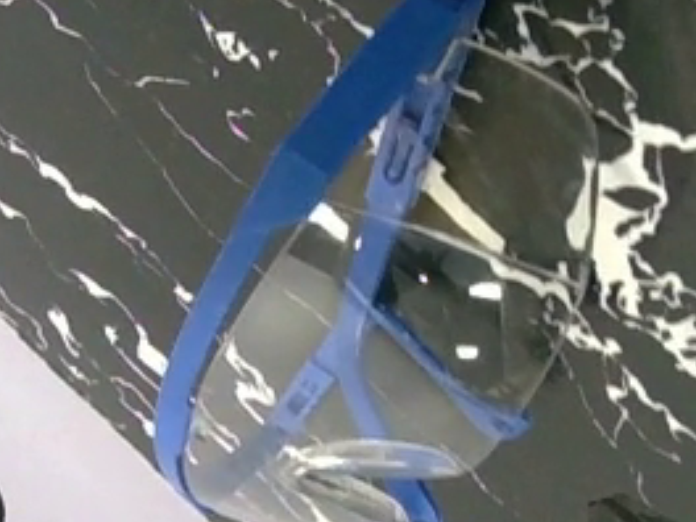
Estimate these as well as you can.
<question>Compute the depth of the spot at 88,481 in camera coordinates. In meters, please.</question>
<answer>0.386 m</answer>
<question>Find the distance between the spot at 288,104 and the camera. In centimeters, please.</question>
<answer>18.9 cm</answer>
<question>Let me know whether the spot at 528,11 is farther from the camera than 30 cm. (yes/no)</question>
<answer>no</answer>
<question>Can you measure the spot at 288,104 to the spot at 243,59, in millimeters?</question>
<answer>11 mm</answer>
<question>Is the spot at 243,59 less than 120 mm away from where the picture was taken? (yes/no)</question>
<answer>no</answer>
